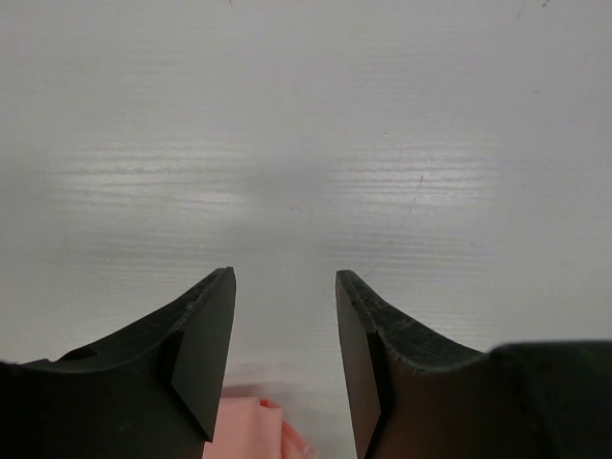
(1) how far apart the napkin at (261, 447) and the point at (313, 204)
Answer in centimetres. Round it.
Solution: 15 centimetres.
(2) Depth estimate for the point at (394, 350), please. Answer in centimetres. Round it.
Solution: 7 centimetres.
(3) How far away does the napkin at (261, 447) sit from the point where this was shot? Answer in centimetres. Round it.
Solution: 25 centimetres.
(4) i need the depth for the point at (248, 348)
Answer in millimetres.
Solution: 242 millimetres.
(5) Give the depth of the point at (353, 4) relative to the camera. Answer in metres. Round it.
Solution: 0.23 metres.
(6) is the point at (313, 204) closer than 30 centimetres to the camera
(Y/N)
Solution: Y.
